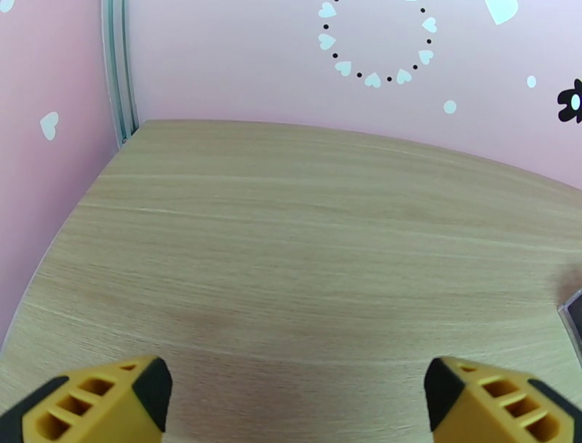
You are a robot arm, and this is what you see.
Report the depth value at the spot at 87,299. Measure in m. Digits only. 0.197
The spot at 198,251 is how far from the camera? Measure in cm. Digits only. 24.7
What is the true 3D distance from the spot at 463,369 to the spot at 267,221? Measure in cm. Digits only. 22.1
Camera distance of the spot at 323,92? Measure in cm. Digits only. 40.2
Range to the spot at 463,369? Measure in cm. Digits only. 7.6
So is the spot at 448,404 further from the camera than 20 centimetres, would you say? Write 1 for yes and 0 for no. 0
